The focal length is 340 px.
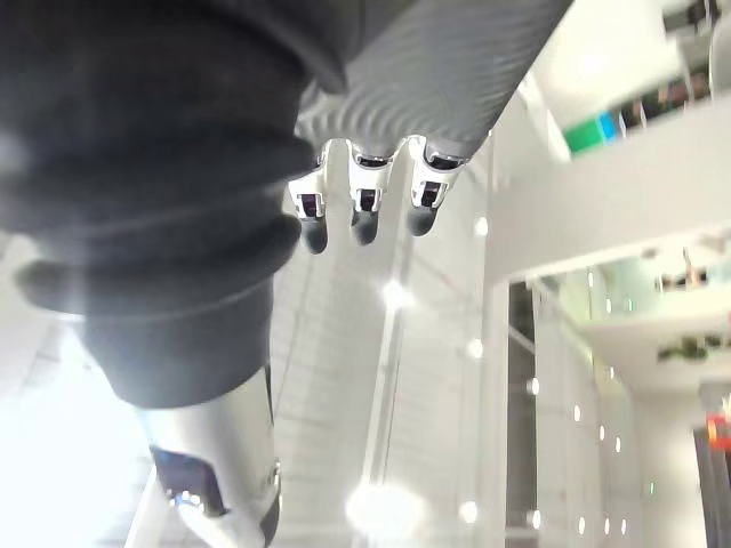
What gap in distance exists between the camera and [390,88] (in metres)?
0.069

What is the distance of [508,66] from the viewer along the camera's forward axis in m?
0.066

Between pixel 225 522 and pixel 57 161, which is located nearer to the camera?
pixel 57 161

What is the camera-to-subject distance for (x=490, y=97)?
7.3 cm

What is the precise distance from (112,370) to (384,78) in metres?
0.070

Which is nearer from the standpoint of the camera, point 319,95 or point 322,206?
point 319,95

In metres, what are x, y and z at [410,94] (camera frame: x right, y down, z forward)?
(0.011, -0.040, 0.071)

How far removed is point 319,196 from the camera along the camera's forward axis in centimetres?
16.7

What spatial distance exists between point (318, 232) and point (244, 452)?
12.4 centimetres

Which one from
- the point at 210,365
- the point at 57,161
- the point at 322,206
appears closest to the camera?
the point at 57,161

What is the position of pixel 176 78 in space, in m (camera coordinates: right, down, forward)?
(-0.020, -0.023, 0.039)

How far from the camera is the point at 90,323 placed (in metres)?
0.049

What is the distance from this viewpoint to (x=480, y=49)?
62 millimetres

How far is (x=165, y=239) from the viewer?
0.152 ft

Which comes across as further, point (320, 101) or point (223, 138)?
point (320, 101)

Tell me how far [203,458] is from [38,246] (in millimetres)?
47

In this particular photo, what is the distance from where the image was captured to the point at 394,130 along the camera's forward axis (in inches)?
3.16

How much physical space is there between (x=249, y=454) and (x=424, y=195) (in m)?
0.125

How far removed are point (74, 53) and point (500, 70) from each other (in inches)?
2.65

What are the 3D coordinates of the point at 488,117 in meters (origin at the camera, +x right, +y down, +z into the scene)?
(0.031, -0.039, 0.079)

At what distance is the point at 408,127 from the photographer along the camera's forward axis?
80mm

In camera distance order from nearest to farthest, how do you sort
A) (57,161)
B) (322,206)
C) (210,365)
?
(57,161) → (210,365) → (322,206)
